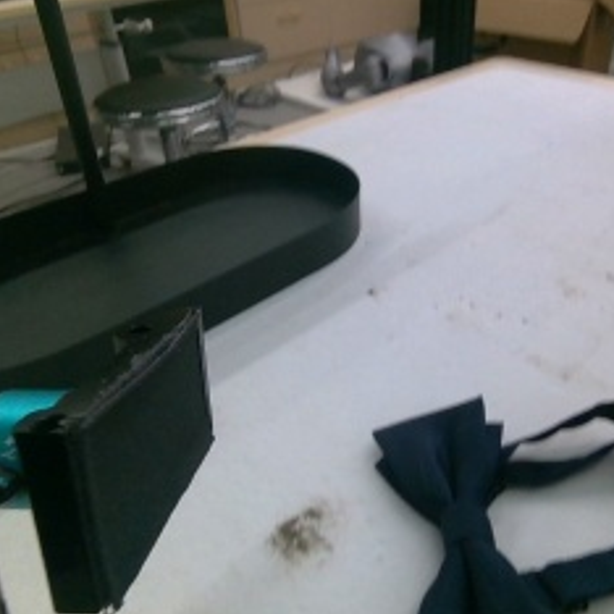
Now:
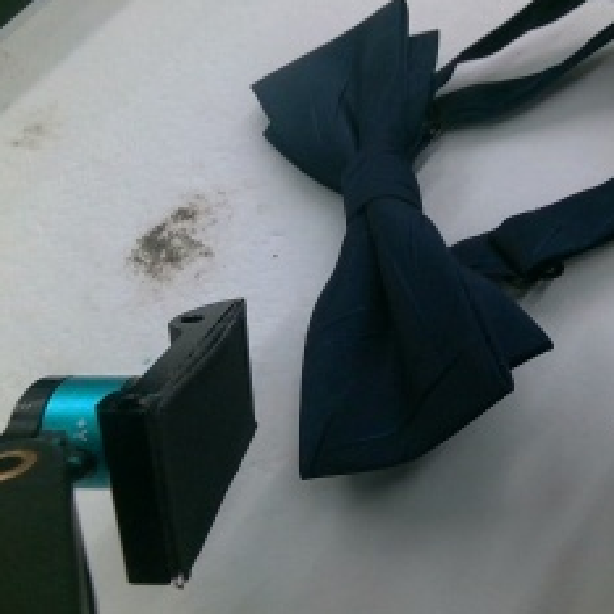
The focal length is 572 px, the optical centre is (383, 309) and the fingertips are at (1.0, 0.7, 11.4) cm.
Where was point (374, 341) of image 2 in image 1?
out of view
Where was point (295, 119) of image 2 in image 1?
[406, 463]
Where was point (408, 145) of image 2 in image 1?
[485, 499]
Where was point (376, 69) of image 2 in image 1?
[466, 443]
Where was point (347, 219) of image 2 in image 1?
[445, 546]
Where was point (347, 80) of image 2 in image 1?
[441, 442]
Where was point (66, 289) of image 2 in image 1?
[216, 556]
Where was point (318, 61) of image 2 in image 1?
[423, 426]
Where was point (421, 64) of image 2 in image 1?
[493, 442]
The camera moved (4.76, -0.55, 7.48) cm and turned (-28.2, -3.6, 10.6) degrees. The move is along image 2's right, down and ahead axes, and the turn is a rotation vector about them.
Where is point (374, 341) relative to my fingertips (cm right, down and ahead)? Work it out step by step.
In image 1: out of view, so can't triangulate
Depth by eye: about 10.0 cm
Right of the camera = (x - centre x) * depth / focal length = (374 - 383) * 10.0 / 572 = -0.2 cm
Down from the camera = (y - centre y) * depth / focal length = (341 - 309) * 10.0 / 572 = 0.6 cm
From the fingertips = (right, down, depth) - fingertips = (-0.2, 0.6, 10.0) - (1.0, 0.7, 11.4) = (-1.2, -0.1, -1.4) cm
Between the fingers? yes
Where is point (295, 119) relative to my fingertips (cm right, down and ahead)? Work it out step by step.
In image 1: (406, 463)
Lens distortion: small
Corrected for the turn = (406, 463) rotated by (28.2, 3.6, -10.6) degrees = (444, 167)
Disparity in x = 444 - 295 = 149 px
Pixels from centre = 444 - 383 = 61 px
Depth = (focal length * move right - pixels from centre * move ahead) / disparity = (572 * 4.76 - 61 * 7.48) / 149 = (2722.72 - 456.28) / 149 = 2266.44 / 149 = 15.2 cm
Right of the camera = (x - centre x) * depth / focal length = (295 - 383) * 15.2 / 572 = -2.3 cm
Down from the camera = (y - centre y) * depth / focal length = (119 - 309) * 15.2 / 572 = -5.0 cm
From the fingertips = (right, down, depth) - fingertips = (-2.3, -5.0, 15.2) - (1.0, 0.7, 11.4) = (-3.3, -5.7, 3.8) cm
Between the fingers? no
